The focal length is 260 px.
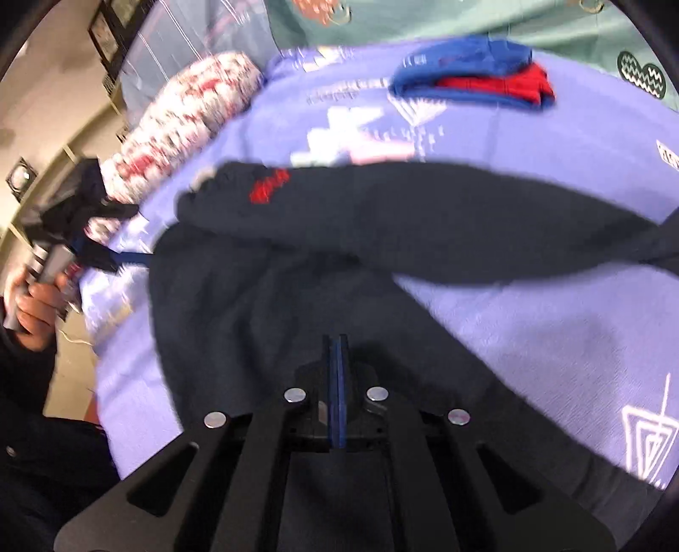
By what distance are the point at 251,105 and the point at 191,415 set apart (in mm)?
655

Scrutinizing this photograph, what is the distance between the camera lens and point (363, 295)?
0.154 m

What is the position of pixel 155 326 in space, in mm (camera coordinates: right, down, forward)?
(-170, 46, 201)

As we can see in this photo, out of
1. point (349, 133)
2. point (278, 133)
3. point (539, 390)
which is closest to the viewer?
point (539, 390)

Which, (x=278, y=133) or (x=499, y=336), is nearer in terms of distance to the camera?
(x=499, y=336)

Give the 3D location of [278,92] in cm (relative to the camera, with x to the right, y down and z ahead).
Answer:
(-12.8, -40.8, 46.3)

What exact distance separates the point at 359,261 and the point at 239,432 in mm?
123

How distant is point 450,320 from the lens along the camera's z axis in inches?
5.35

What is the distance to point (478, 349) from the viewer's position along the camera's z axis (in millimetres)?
121

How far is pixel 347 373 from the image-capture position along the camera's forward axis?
9.3cm

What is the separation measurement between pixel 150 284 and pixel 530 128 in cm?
43.2

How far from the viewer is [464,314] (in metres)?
0.135

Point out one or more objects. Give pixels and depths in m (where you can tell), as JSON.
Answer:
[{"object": "sheet", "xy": [531, 319], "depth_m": 0.116}, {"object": "red-and-white patterned pillow", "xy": [187, 115], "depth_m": 0.470}, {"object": "pants", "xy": [382, 221], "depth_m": 0.158}, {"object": "small red logo", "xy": [270, 187]}]

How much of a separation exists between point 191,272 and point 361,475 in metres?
0.203

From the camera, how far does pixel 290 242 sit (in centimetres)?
18.0

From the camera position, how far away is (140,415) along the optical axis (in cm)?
15.3

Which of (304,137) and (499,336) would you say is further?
(304,137)

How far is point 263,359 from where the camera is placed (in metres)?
0.153
